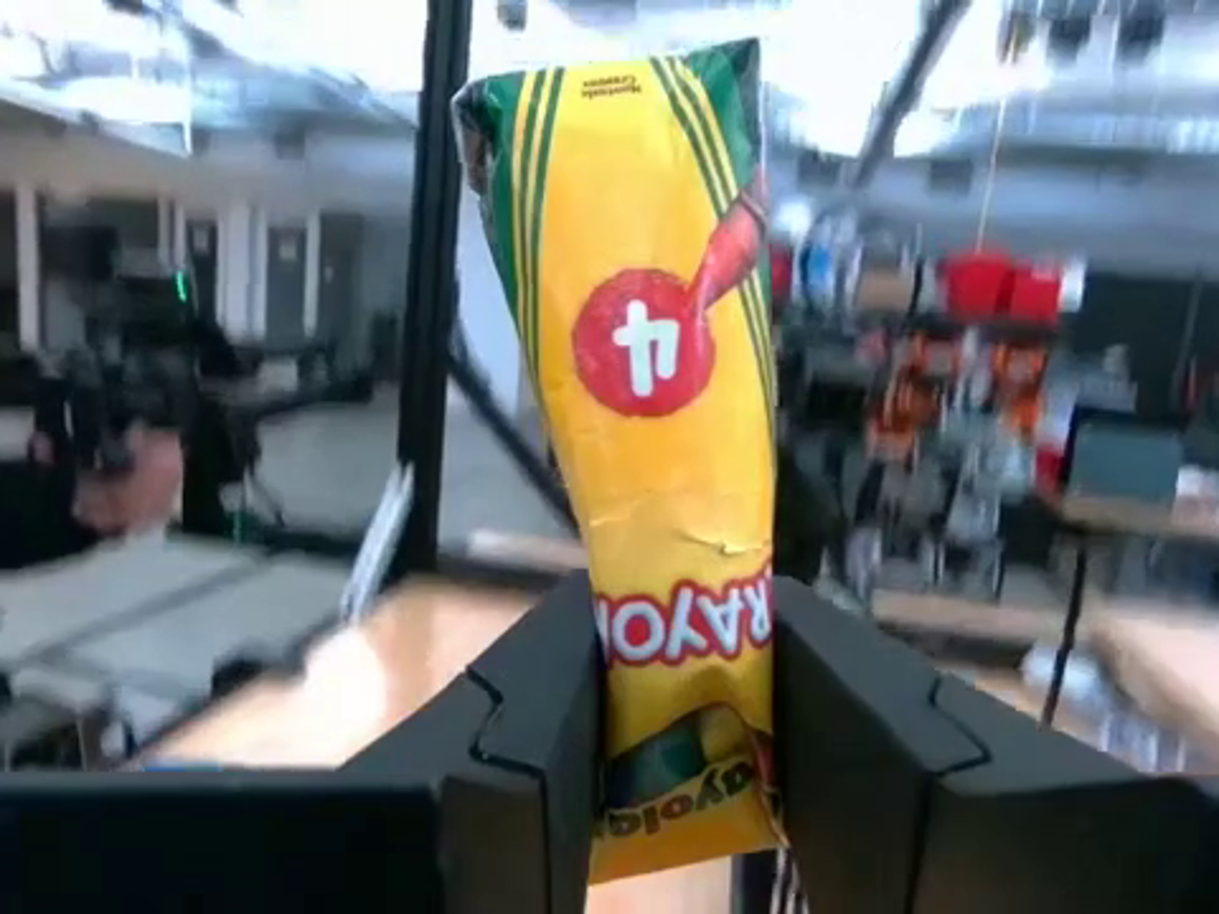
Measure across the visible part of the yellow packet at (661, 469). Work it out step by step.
Real size ≈ 8.5 cm
Opposite edges: (604, 65), (717, 855)
Apparent size = sqrt((717 - 604)^2 + (855 - 65)^2) = 798 px
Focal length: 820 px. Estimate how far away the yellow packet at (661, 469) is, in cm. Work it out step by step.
Depth = focal length * real size / apparent size = 820 * 8.5 / 798 = 8.7 cm
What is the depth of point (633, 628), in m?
0.086
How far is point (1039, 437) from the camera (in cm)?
212.0
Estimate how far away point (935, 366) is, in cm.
210.9
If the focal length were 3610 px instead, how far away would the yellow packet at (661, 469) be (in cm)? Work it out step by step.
Depth = focal length * real size / apparent size = 3610 * 8.5 / 798 = 38.5 cm
